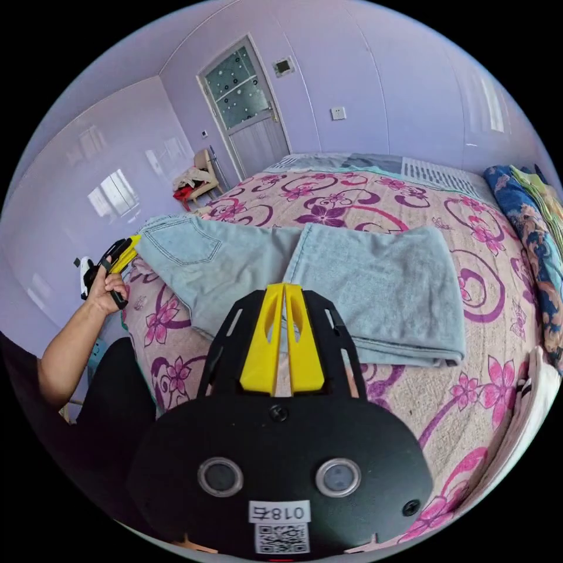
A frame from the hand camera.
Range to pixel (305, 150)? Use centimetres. Approx. 104.5 centimetres
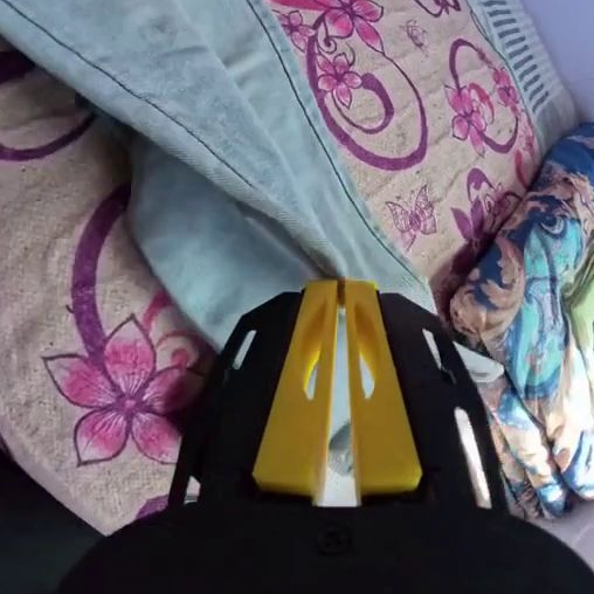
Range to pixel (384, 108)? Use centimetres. Approx. 35.3 centimetres
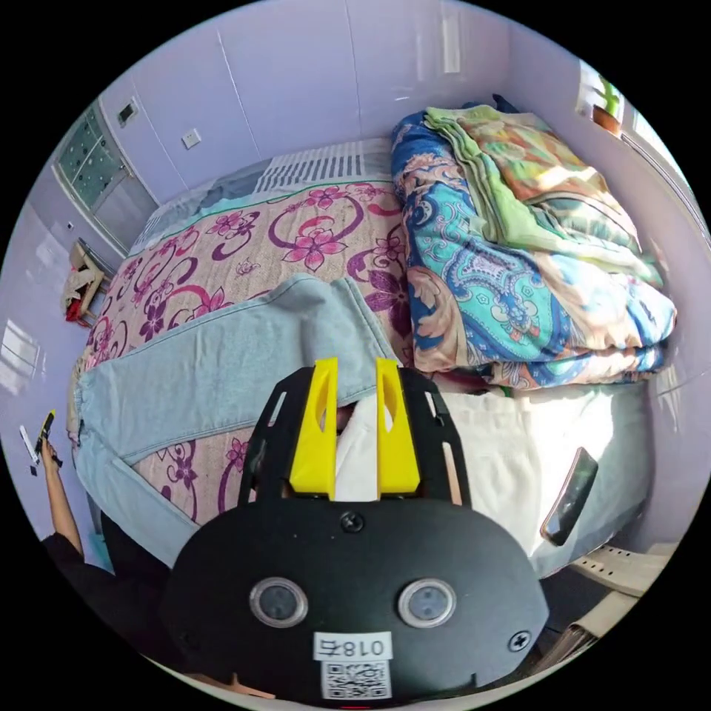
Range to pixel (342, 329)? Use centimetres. Approx. 32.0 centimetres
